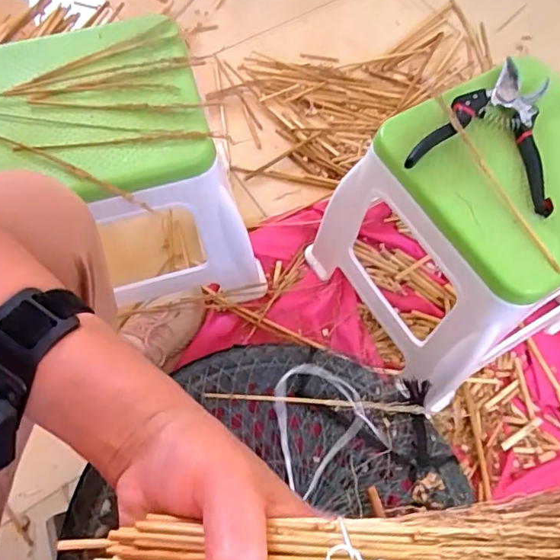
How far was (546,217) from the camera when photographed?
488 millimetres

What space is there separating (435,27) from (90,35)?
2.451 feet

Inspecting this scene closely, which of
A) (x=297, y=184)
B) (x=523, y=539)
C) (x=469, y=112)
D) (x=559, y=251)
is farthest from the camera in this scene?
(x=297, y=184)

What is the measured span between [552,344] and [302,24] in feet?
2.834

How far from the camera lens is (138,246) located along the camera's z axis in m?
0.938

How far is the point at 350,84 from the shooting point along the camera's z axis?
985mm

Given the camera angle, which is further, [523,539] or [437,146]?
[437,146]

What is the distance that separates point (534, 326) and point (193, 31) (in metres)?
0.859

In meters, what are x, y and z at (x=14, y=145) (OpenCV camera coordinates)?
(-0.283, -0.143, 0.531)

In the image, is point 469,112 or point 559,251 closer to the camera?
point 559,251

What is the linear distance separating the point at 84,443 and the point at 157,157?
348mm

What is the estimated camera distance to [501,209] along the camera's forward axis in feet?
1.612

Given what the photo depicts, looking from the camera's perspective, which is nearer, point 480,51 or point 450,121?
point 450,121

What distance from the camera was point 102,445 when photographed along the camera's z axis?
25.2cm

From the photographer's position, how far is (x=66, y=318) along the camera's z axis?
265 mm

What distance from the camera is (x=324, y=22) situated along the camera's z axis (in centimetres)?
114.8

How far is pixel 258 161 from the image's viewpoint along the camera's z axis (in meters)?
0.922

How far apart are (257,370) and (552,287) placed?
11.61 inches

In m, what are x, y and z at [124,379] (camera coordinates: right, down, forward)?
(-0.077, 0.049, 0.254)

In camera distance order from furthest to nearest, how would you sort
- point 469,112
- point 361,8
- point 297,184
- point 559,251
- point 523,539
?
1. point 361,8
2. point 297,184
3. point 469,112
4. point 559,251
5. point 523,539

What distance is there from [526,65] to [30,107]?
0.554 m

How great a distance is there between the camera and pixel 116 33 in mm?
589

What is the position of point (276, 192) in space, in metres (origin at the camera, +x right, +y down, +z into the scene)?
(-0.007, -0.157, 0.898)
